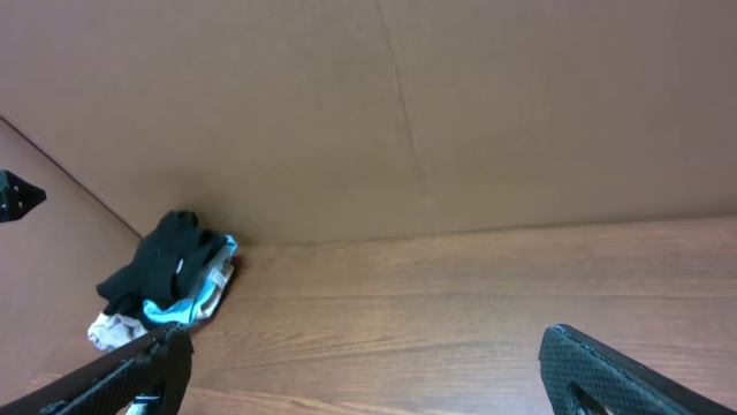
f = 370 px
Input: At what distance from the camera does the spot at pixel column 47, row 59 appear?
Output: 26.3 inches
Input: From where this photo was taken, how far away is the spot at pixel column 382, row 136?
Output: 26.6 inches
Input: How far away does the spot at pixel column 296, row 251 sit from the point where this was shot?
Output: 37.0 inches
